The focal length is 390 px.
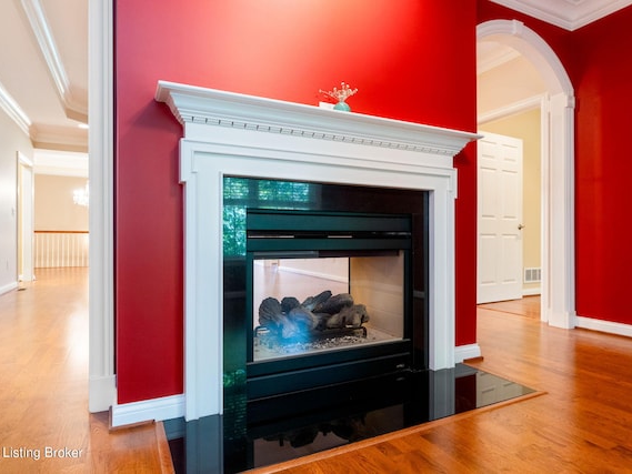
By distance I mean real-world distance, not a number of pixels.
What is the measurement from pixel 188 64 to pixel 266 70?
37cm

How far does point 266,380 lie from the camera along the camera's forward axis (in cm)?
184

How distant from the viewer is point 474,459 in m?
1.38

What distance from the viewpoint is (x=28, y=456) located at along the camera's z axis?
4.59ft

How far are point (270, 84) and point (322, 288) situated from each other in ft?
3.74

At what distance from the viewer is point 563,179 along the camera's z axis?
139 inches

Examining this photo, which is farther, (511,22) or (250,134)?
(511,22)

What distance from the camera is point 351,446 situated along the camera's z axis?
145 centimetres

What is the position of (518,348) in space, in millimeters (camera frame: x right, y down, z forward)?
(1467, 807, 2822)

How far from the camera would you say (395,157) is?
2.14 meters

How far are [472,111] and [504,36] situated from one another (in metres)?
1.11

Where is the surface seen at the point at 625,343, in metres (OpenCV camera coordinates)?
(2.35, 0.81, 2.95)

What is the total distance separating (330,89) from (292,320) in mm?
1264

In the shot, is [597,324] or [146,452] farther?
[597,324]

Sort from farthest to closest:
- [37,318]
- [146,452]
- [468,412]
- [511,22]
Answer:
[37,318], [511,22], [468,412], [146,452]

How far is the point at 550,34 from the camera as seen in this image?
3434mm

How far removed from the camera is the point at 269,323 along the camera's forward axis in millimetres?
2027

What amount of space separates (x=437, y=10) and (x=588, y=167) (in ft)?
7.02

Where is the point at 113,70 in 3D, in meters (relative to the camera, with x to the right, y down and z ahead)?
(-0.93, -0.76, 1.77)

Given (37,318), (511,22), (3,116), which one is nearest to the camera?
(511,22)

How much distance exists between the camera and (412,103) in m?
2.34

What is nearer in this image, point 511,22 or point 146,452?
point 146,452

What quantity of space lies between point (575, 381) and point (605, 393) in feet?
0.58
